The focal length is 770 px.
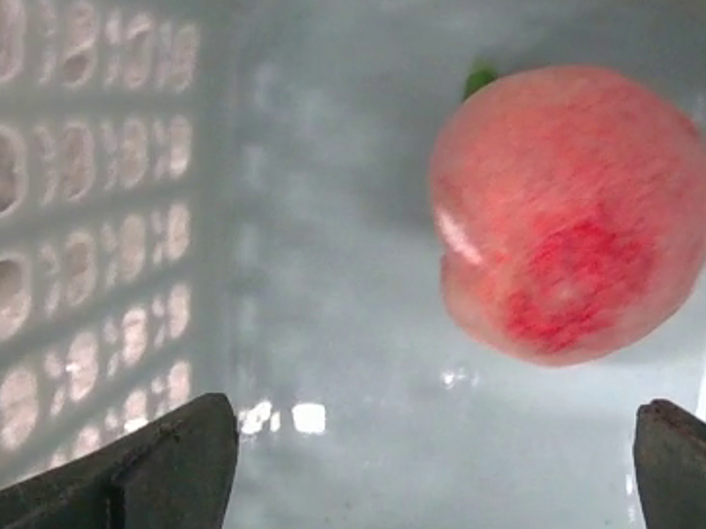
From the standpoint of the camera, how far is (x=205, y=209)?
0.229 meters

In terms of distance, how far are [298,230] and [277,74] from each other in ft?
0.146

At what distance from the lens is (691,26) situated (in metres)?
0.205

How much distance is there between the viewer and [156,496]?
0.115 m

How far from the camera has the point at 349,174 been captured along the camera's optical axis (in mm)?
228

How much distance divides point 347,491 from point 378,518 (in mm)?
14

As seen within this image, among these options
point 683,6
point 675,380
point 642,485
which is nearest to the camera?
point 642,485

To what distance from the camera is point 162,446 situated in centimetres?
11.9

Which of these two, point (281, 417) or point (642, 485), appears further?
point (281, 417)

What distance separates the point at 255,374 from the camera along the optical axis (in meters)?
0.246

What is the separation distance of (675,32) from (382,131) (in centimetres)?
8.7

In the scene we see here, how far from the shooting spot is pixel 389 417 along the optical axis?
243 millimetres

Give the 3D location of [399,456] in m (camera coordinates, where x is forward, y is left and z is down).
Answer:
(0.245, -0.015, 0.062)

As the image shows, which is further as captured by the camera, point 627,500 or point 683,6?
point 627,500

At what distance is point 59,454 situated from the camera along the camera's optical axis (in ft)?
0.532

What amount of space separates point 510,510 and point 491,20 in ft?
0.501

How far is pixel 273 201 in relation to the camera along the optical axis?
0.766ft

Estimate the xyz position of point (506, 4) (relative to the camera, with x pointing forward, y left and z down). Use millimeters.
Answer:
(212, -43, -71)

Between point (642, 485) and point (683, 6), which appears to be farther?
point (683, 6)

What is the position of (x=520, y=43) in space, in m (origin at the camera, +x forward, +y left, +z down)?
(0.213, -0.047, -0.061)

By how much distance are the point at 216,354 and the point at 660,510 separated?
0.499ft

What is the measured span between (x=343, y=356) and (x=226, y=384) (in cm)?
3.8

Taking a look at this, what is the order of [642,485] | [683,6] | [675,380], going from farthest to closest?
[675,380], [683,6], [642,485]
